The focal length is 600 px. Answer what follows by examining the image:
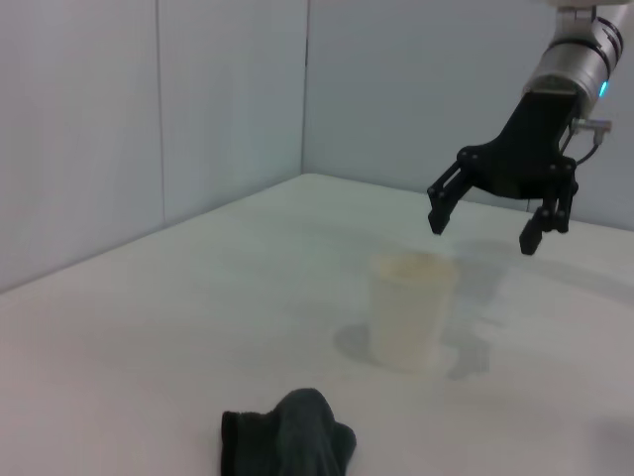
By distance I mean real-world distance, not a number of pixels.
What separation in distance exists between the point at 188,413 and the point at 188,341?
9.4cm

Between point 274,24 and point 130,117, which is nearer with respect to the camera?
point 130,117

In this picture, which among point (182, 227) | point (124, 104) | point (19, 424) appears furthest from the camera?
point (182, 227)

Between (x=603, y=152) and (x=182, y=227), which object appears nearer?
(x=182, y=227)

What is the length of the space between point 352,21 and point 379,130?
17.4 cm

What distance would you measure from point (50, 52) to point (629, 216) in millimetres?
772

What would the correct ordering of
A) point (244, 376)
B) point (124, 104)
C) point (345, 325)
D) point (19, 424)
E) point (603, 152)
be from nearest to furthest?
1. point (19, 424)
2. point (244, 376)
3. point (345, 325)
4. point (124, 104)
5. point (603, 152)

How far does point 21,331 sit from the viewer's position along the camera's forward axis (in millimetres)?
482

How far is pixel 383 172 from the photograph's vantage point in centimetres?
100.5

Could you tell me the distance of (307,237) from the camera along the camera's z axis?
29.22 inches

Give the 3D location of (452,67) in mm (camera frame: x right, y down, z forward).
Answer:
(211, -258, 905)

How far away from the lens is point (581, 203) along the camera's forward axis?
2.931 ft

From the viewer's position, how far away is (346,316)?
1.808 feet

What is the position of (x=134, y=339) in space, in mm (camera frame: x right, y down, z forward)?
(-141, 79, 484)

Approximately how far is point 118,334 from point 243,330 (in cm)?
10.0

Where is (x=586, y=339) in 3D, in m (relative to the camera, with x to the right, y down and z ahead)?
(0.247, 0.089, 0.545)

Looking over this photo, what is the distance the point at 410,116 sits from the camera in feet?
3.131

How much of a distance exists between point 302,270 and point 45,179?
0.265m

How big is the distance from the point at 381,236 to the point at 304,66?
0.371 m

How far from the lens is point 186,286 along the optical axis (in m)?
0.586

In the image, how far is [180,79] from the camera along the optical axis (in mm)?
712

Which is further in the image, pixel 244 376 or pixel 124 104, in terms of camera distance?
pixel 124 104

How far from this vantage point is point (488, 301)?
1.984ft
